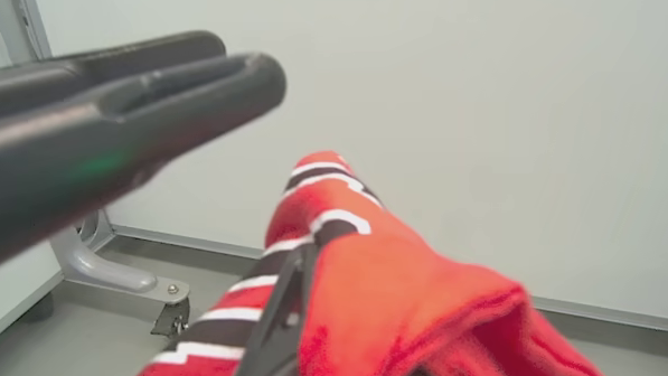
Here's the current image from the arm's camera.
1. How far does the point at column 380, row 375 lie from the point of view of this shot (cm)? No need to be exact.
7 cm
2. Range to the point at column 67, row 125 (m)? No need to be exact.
0.08 m
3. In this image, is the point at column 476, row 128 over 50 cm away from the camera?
yes
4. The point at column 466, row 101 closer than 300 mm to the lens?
no
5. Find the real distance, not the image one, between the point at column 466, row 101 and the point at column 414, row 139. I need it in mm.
76 mm
